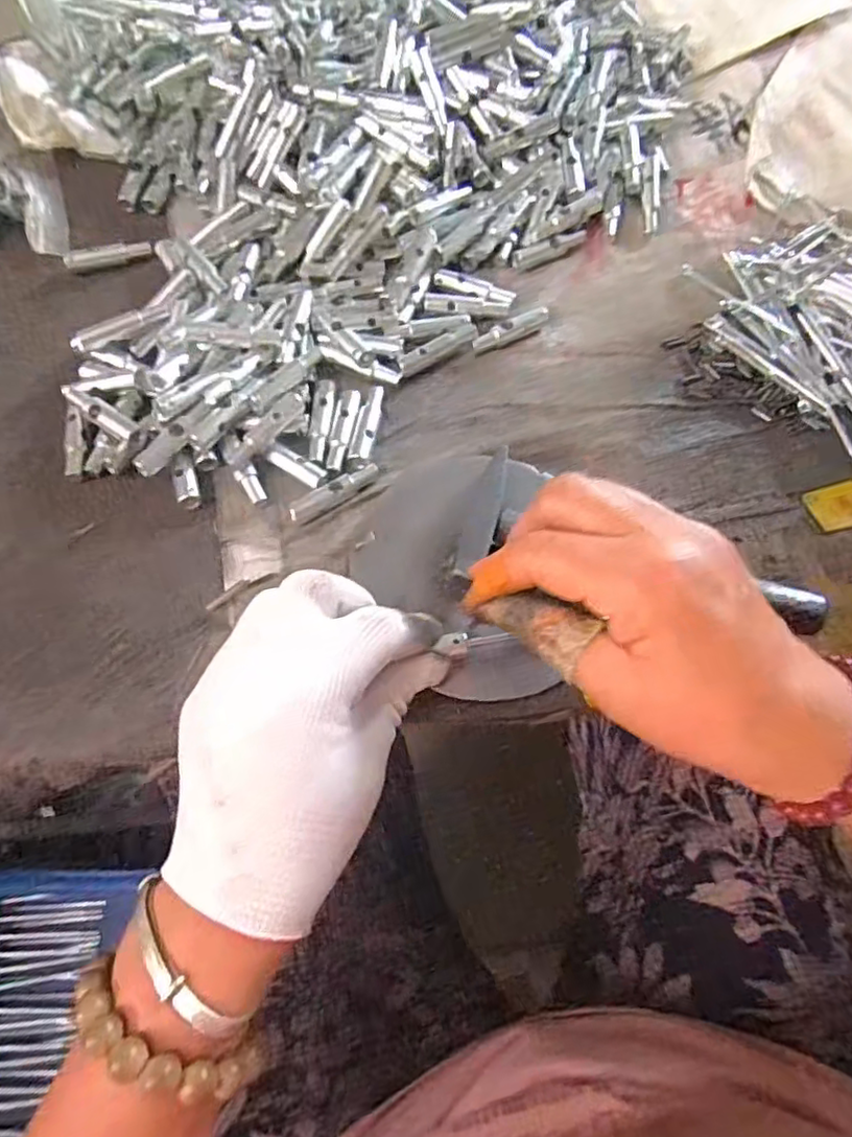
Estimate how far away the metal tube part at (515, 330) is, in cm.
39.1
